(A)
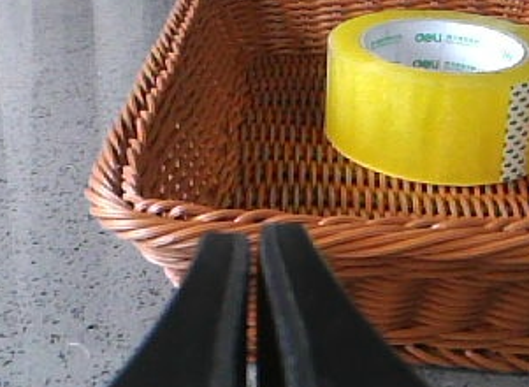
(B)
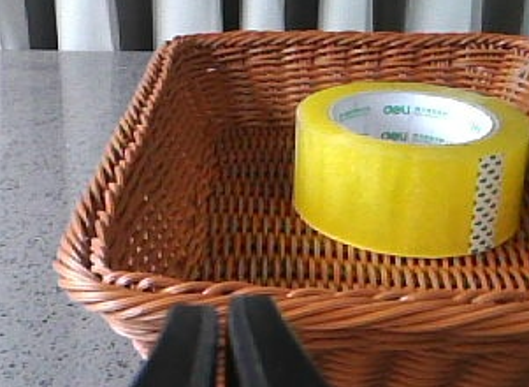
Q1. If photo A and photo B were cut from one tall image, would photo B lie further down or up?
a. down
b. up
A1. b.

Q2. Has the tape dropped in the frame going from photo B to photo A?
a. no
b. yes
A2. a.

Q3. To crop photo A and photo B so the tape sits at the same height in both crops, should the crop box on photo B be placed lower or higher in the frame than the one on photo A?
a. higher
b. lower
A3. b.

